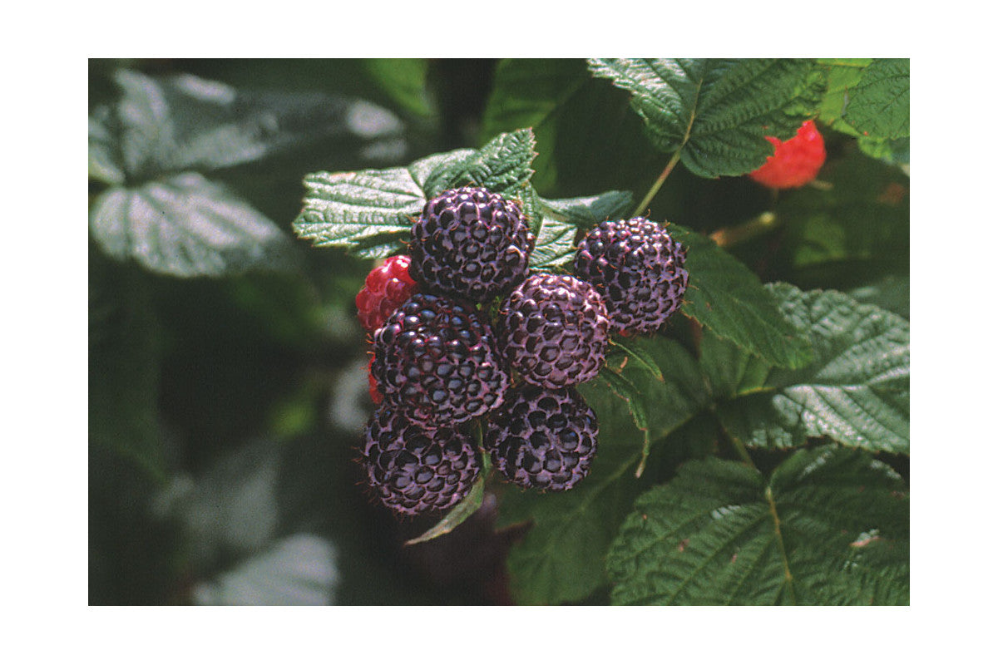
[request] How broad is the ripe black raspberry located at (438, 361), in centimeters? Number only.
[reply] 1.3
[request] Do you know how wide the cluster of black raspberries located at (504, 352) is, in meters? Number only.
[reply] 0.037
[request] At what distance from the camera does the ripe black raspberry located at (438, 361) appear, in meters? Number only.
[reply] 0.092
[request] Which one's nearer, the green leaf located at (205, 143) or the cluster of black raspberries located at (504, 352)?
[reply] cluster of black raspberries
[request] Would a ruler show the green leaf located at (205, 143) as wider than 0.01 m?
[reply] Yes
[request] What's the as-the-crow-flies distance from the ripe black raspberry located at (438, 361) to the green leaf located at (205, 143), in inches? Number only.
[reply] 3.7
